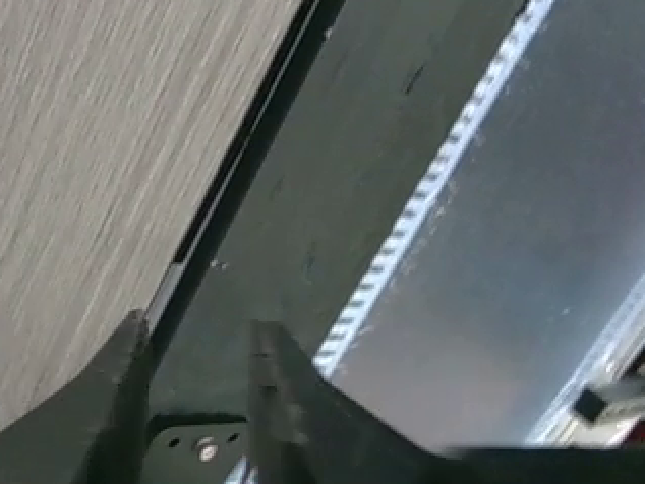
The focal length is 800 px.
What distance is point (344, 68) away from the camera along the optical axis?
1.080ft

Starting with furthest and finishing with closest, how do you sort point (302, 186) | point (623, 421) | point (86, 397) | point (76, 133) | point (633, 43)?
point (623, 421), point (633, 43), point (302, 186), point (76, 133), point (86, 397)

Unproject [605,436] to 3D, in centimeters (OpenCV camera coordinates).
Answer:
(27.0, 18.8, 81.4)

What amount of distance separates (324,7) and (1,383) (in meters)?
0.193

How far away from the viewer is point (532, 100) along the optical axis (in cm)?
43.1

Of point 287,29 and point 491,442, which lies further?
point 491,442

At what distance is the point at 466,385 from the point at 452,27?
30.1 centimetres

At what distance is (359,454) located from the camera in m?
0.084

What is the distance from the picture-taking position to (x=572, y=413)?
763mm

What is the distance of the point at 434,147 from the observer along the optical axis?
397 millimetres

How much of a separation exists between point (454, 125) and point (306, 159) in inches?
3.55

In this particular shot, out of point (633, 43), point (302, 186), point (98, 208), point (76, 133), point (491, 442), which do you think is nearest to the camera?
point (76, 133)

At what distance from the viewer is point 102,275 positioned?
1.002ft

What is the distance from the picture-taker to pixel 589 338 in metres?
0.686

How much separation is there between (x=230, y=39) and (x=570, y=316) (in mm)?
432

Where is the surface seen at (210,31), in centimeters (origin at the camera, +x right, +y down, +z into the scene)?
(-3.9, -7.4, 27.7)

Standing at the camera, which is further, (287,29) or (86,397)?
(287,29)

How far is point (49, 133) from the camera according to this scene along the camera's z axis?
256mm

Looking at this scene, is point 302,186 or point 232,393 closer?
point 302,186

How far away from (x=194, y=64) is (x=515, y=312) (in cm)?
35.2

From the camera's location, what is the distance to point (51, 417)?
91 mm

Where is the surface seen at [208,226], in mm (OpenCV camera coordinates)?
(-48, -6, 330)

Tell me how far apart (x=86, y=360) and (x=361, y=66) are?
16.8cm
